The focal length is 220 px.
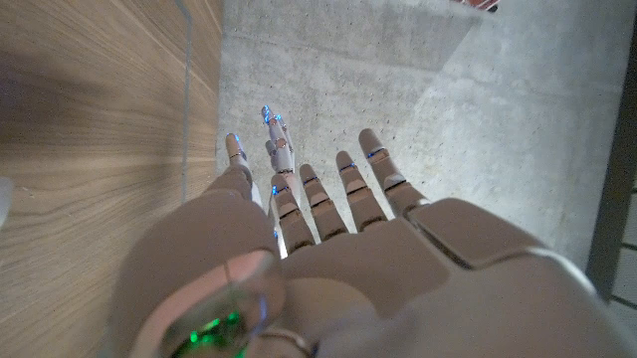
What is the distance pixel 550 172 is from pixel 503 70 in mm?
437

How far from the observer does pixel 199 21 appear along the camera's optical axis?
19.20 inches

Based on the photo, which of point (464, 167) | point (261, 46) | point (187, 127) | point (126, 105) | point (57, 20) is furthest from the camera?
point (464, 167)

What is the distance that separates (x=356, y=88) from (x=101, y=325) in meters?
0.76

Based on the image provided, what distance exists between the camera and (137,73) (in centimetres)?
30.0

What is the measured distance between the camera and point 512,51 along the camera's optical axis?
2.632 ft

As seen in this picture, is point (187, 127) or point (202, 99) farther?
point (202, 99)

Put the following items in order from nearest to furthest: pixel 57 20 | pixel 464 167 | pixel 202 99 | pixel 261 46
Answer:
pixel 57 20, pixel 202 99, pixel 261 46, pixel 464 167

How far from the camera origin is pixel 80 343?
24.0 cm

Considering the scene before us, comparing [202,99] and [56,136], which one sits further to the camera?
[202,99]

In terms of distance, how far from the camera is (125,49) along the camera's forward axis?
0.27 meters

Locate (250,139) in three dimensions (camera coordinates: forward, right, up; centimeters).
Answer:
(69.7, -19.9, 13.0)

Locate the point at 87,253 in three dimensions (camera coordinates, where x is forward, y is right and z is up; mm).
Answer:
(239, -245, -68)

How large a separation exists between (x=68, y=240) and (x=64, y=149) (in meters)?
0.08

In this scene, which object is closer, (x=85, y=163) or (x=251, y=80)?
(x=85, y=163)

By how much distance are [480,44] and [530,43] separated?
0.21 m

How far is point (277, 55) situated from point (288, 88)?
94 mm

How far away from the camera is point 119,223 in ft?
0.94

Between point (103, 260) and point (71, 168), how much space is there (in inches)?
4.28

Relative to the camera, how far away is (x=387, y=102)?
2.466ft

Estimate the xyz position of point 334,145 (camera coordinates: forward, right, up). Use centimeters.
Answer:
(74.1, 7.1, 12.0)

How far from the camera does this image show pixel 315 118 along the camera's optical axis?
0.72 meters

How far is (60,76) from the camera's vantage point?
0.648ft
